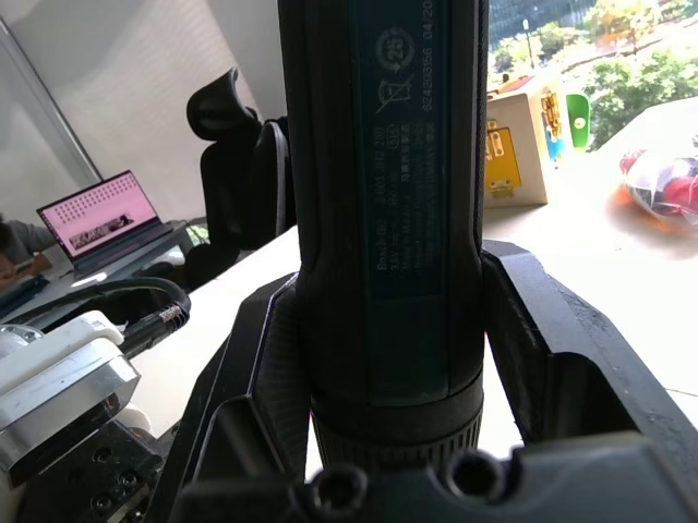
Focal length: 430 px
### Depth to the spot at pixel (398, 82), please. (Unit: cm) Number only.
6.2

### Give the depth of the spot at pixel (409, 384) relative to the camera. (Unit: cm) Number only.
7.8

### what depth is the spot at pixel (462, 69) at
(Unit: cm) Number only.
6.3

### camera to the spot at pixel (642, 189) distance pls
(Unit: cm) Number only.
37.0

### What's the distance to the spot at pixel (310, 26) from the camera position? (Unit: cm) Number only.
6.3

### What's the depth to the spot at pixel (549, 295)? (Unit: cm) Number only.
6.7

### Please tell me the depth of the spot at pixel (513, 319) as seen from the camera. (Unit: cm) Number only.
6.6

